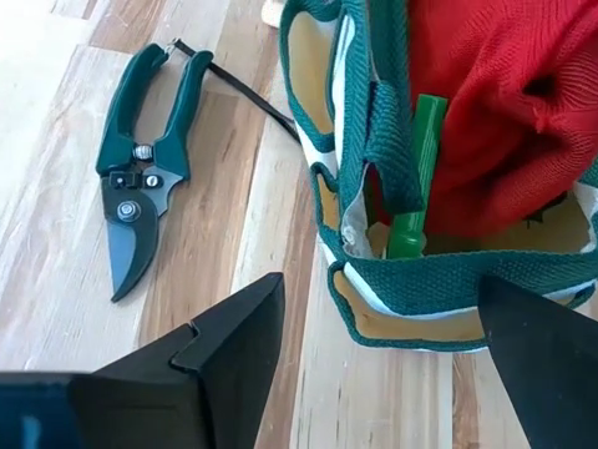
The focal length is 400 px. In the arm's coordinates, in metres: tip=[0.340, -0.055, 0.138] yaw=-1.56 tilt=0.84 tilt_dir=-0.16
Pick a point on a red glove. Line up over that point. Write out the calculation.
Red glove: pixel (530, 86)
Spot straight below the gripper: (382, 298)
Gap right in the image ≈ 0.044 m
Gap up in the image ≈ 0.062 m
Image right, in the arm's axes = (cos(yaw), sin(yaw)) = (cos(-1.56), sin(-1.56)) = (0.011, -1.000)
Image up, in the arm's axes = (-sin(yaw), cos(yaw)) = (1.000, 0.011)
Move = gap right × image right + gap up × image up = 0.044 × (0.011, -1.000) + 0.062 × (1.000, 0.011) = (0.062, -0.043) m
Goal = tip + move = (0.340, -0.055) + (0.062, -0.043) = (0.402, -0.098) m
Length of the move = √(0.062² + (-0.043)²) = 0.075 m
Lined up to begin with (within 0.02 m)? 0.075 ≥ 0.02, so no
